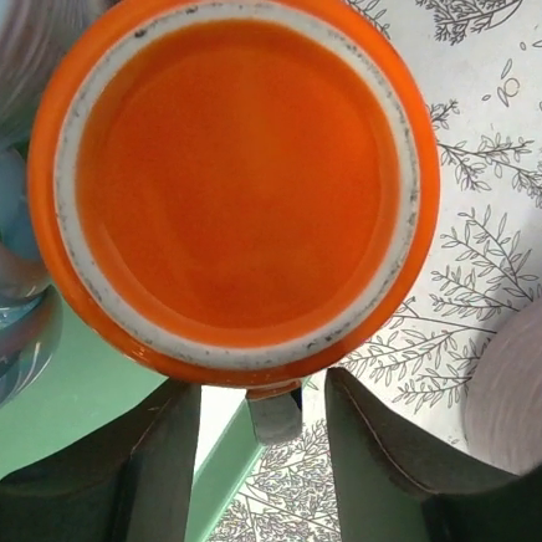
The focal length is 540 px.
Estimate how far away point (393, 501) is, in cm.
6.7
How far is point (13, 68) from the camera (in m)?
0.107
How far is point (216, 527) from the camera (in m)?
0.220
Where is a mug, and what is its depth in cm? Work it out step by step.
Pixel: (236, 160)
Endpoints: (73, 49), (394, 308)
Size in pixels = sqrt((394 - 73)^2 + (308 - 49)^2) = 412 px
Real size ≈ 7.7 cm
Distance = focal length * real size / size in pixels = 540 * 7.7 / 412 = 10.1 cm
